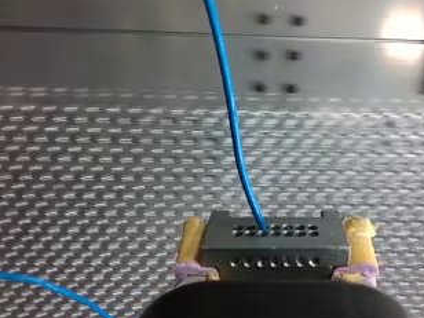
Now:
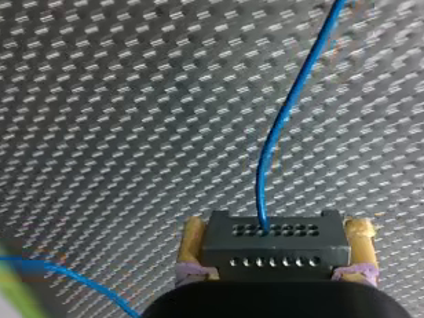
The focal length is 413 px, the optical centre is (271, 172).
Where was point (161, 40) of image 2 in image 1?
[18, 248]
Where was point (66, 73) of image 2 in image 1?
out of view
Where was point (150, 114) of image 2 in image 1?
[7, 297]
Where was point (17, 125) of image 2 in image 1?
out of view
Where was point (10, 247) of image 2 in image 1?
out of view
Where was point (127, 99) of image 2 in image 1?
out of view
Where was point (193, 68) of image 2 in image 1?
[41, 265]
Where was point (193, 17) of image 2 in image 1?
[42, 234]
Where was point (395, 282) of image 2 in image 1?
out of view
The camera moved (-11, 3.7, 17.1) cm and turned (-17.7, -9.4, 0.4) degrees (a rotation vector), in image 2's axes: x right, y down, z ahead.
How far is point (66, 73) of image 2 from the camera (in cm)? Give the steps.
In image 1: out of view, so can't triangulate
Estimated depth ≈ 34.1 cm
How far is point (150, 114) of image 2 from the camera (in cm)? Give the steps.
In image 1: (7, 297)
Lens distortion: small
With the camera's turn undone = (7, 297) rotated by (17.7, 9.4, -0.4) degrees = (103, 162)
Shift in y = 162 - 114 = 48 px
Pixels from centre = 162 - 172 = -10 px
Depth = (focal length * move down - pixels from centre * move ahead) / shift = (413 * 3.7 - (-10) * 17.1) / 48 = (1528.1 - (-171)) / 48 = 1699.1 / 48 = 35.4 cm
